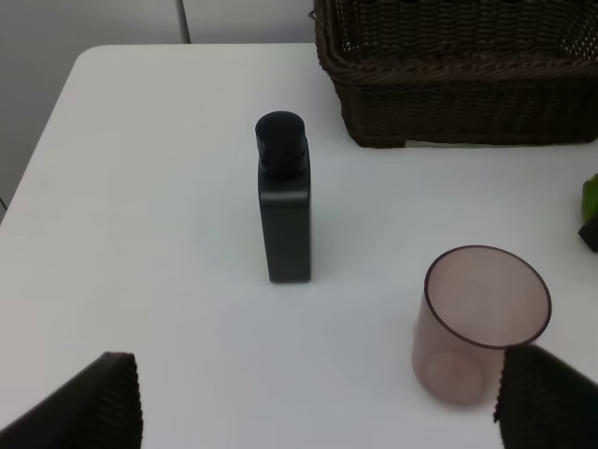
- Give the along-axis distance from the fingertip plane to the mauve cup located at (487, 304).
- around 20.3 cm
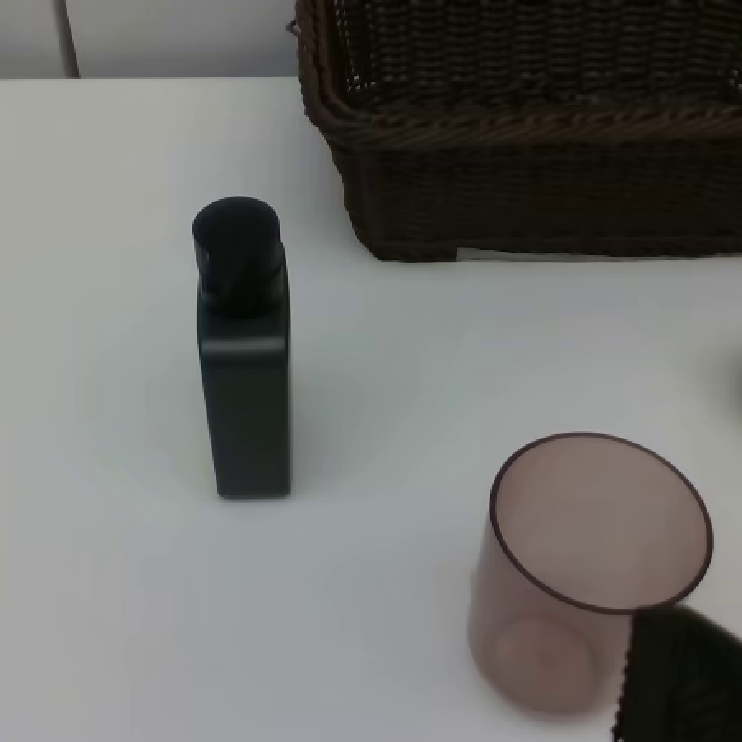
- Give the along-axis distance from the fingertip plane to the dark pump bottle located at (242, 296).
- around 23.3 cm
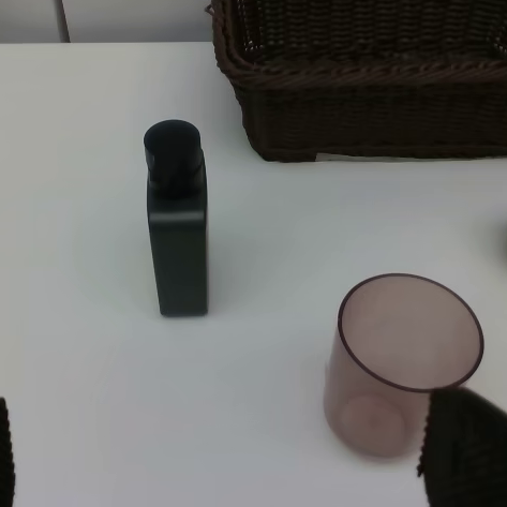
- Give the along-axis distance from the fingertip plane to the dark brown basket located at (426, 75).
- around 35.0 cm
